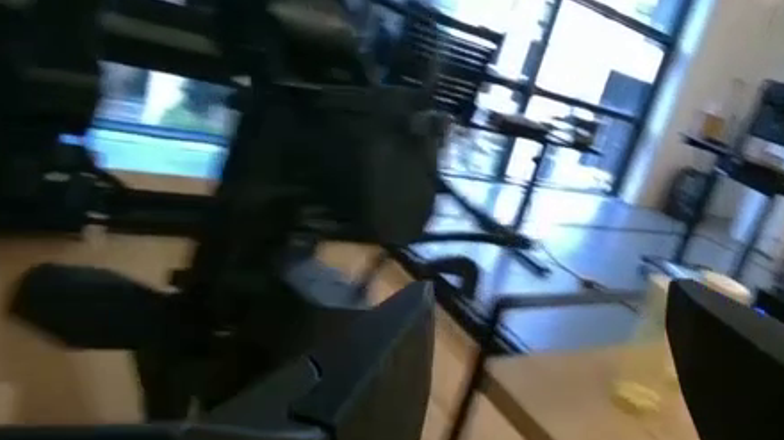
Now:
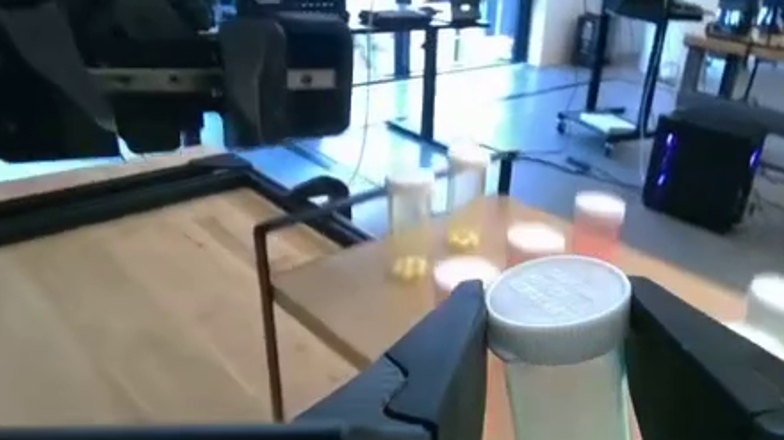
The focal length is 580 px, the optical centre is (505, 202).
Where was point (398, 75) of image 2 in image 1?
[497, 178]
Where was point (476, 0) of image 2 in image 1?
[594, 128]
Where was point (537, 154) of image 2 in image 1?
[613, 290]
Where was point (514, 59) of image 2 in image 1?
[609, 192]
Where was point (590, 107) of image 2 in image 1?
[677, 259]
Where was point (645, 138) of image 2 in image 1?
hidden
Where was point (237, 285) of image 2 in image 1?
hidden
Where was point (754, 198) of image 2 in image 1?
out of view
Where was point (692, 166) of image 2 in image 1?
hidden
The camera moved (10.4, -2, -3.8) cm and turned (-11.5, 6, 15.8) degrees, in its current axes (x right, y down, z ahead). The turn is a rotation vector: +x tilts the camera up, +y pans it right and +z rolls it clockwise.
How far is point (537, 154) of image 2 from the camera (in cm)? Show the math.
Same point in image 1: (613, 290)
Lens distortion: small
Without the rotation = (613, 290) rotated by (11.5, -6, -15.8) degrees = (555, 150)
Shift in x = 555 - 537 = 18 px
Pixels from centre = 555 - 505 = 50 px
Depth = (focal length * move right - pixels from centre * move ahead) / shift = (580 * 10.4 - 50 * (-3.8)) / 18 = (6032 - (-190)) / 18 = 6222 / 18 = 345.7 cm
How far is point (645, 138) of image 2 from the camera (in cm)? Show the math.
Same point in image 1: hidden, so can't triangulate
Depth ≈ 363.6 cm
